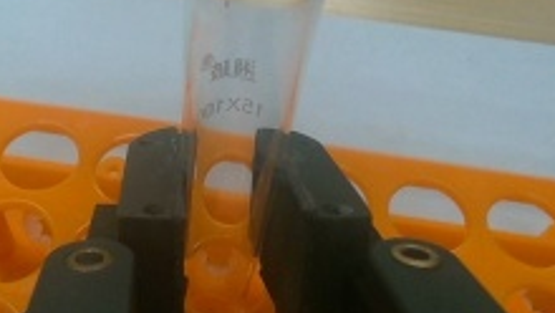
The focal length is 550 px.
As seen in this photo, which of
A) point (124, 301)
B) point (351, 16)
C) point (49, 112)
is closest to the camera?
point (124, 301)

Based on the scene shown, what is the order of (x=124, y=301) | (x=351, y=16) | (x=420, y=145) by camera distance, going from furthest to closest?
(x=351, y=16) → (x=420, y=145) → (x=124, y=301)

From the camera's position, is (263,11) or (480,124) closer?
(263,11)

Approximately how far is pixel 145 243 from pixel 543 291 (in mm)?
80

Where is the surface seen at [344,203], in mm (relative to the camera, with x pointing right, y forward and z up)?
(9, 79, -7)

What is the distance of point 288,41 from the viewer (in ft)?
0.23

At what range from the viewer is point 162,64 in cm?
20.9

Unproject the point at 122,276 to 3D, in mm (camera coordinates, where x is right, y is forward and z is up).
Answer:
(-19, 65, -15)

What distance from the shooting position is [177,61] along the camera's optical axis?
0.21 metres

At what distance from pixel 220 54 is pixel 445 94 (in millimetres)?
174

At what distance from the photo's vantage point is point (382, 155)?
0.446 feet

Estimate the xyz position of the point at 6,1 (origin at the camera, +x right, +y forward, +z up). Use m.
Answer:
(-0.113, 0.216, 0.065)

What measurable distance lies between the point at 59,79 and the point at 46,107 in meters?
0.08

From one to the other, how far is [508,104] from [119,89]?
149 mm

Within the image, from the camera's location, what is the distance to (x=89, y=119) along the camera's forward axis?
0.408 feet

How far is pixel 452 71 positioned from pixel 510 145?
0.126 feet

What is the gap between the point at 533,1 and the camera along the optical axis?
310mm

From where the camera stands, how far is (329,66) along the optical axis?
0.23 meters

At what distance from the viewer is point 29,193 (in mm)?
104

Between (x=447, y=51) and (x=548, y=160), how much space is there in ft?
0.19

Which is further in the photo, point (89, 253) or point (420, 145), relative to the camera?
point (420, 145)

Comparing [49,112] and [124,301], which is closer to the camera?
[124,301]

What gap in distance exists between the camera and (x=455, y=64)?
0.24 metres
